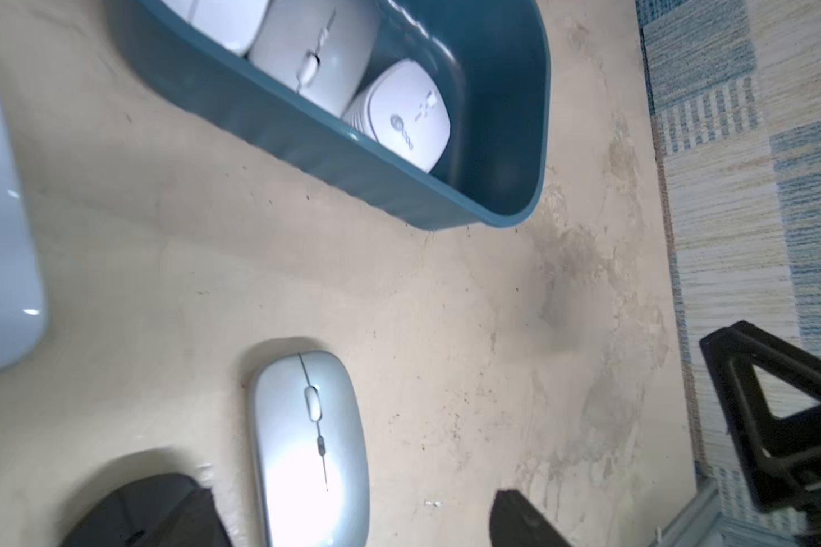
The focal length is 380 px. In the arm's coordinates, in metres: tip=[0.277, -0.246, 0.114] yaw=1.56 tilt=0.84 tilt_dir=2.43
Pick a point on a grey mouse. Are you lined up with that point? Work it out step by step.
Grey mouse: pixel (302, 398)
Where the gripper would land if it went straight down: (249, 445)
Error right in the image ≈ 0.024 m
Error up in the image ≈ 0.016 m
Image right, in the arm's axes = (cos(yaw), sin(yaw)) = (cos(1.56), sin(1.56)) = (0.011, 1.000)
Image up, in the arm's axes = (-sin(yaw), cos(yaw)) = (-1.000, 0.011)
Move = error right × image right + error up × image up = 0.024 × (0.011, 1.000) + 0.016 × (-1.000, 0.011) = (-0.016, 0.024) m
New position = tip + move = (0.277, -0.246) + (-0.016, 0.024) = (0.261, -0.222) m
Length of the move = √((-0.016)² + 0.024²) = 0.029 m
Lined up (within 0.02 m)? 0.029 ≥ 0.02, so no
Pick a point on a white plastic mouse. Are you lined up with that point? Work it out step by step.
White plastic mouse: pixel (399, 113)
Where the gripper would land if it went straight down: (249, 445)
Error right in the image ≈ 0.072 m
Error up in the image ≈ 0.157 m
Image right, in the arm's axes = (cos(yaw), sin(yaw)) = (cos(1.56), sin(1.56)) = (0.011, 1.000)
Image up, in the arm's axes = (-sin(yaw), cos(yaw)) = (-1.000, 0.011)
Move = error right × image right + error up × image up = 0.072 × (0.011, 1.000) + 0.157 × (-1.000, 0.011) = (-0.156, 0.074) m
New position = tip + move = (0.277, -0.246) + (-0.156, 0.074) = (0.121, -0.172) m
Length of the move = √((-0.156)² + 0.074²) = 0.173 m
Lined up (within 0.02 m)? 0.173 ≥ 0.02, so no
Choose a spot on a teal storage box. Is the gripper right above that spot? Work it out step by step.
Teal storage box: pixel (462, 21)
Where the gripper would land if it went straight down: (249, 445)
Error right in the image ≈ 0.129 m
Error up in the image ≈ 0.238 m
Image right, in the arm's axes = (cos(yaw), sin(yaw)) = (cos(1.56), sin(1.56)) = (0.011, 1.000)
Image up, in the arm's axes = (-sin(yaw), cos(yaw)) = (-1.000, 0.011)
Move = error right × image right + error up × image up = 0.129 × (0.011, 1.000) + 0.238 × (-1.000, 0.011) = (-0.237, 0.132) m
New position = tip + move = (0.277, -0.246) + (-0.237, 0.132) = (0.040, -0.114) m
Length of the move = √((-0.237)² + 0.132²) = 0.271 m
Lined up (within 0.02 m)? 0.271 ≥ 0.02, so no
